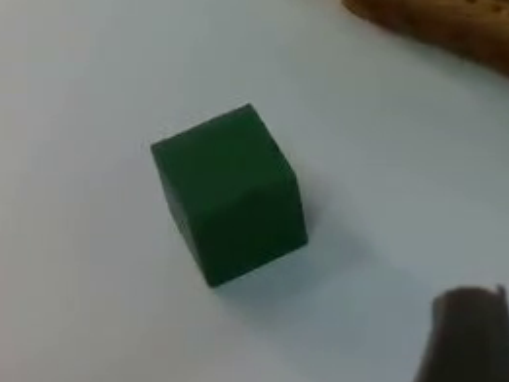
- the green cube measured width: 52 millimetres
